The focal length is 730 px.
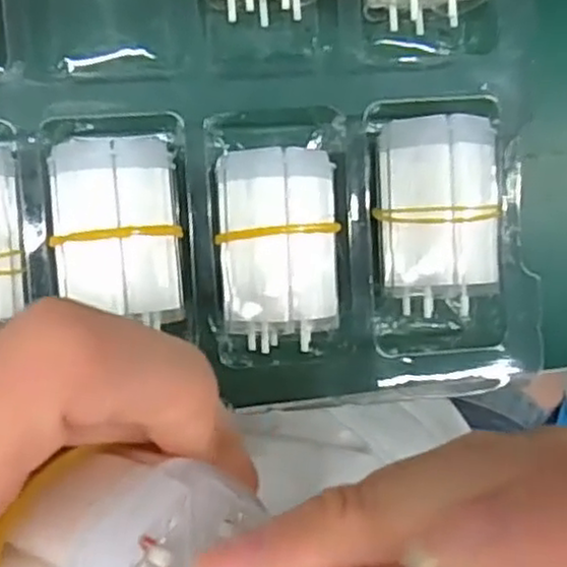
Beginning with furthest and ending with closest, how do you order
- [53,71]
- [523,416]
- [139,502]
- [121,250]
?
[523,416], [53,71], [121,250], [139,502]

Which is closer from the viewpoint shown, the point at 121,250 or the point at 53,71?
the point at 121,250

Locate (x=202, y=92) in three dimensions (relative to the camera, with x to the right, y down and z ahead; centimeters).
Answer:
(-2.9, -6.7, 25.8)

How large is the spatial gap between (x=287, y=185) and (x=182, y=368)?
0.129 metres

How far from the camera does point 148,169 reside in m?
0.228

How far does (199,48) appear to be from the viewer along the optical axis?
257 millimetres

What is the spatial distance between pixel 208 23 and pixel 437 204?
0.102 metres

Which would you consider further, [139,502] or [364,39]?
[364,39]

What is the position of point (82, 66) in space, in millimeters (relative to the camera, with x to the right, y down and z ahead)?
(-70, -75, 252)

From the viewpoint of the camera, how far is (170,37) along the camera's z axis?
0.256m

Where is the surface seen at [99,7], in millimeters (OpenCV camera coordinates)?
(-64, -95, 252)

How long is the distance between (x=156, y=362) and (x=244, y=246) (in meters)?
0.127

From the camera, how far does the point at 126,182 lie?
0.223 m

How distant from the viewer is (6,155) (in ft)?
0.747

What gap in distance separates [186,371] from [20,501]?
3.7cm

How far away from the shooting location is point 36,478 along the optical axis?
4.64 inches

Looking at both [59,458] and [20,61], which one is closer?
[59,458]

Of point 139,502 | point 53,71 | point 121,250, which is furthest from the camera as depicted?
point 53,71

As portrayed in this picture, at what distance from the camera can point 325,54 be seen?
0.263 meters

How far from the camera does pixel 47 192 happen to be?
231 millimetres

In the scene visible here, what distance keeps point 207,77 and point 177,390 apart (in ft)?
0.583

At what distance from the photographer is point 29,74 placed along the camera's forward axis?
252 mm

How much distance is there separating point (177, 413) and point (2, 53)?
0.637 ft
